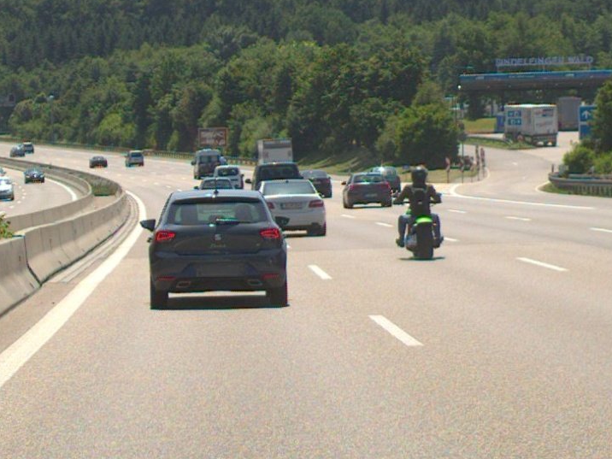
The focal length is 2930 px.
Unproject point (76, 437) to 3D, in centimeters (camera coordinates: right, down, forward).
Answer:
(-152, 136, 1933)

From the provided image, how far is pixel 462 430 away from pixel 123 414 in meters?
3.01

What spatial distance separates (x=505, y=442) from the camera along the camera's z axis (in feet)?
60.8

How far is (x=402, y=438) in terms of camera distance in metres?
18.8

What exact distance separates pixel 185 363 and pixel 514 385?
4.72 meters

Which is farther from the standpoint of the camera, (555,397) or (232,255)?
(232,255)

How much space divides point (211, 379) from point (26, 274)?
40.9ft

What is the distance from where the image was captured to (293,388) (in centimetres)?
2365

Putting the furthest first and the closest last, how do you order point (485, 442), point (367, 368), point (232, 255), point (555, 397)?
point (232, 255) > point (367, 368) > point (555, 397) > point (485, 442)

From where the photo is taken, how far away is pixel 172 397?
74.2 feet

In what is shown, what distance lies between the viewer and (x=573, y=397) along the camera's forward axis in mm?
22433

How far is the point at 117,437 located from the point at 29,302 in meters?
17.5

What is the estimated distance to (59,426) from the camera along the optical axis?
20.3 meters

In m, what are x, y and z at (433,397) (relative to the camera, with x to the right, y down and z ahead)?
(0.97, 1.26, 22.29)

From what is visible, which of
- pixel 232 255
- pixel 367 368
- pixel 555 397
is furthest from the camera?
pixel 232 255

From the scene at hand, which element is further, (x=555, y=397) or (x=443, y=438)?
(x=555, y=397)

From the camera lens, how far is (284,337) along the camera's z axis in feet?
104

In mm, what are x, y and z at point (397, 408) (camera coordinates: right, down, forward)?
(660, 1289, 21277)

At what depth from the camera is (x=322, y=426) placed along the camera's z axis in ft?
65.4

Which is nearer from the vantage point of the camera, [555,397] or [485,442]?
[485,442]

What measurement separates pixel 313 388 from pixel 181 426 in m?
3.45

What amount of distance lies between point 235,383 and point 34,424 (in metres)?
4.13

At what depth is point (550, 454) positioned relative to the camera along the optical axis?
17.7 m
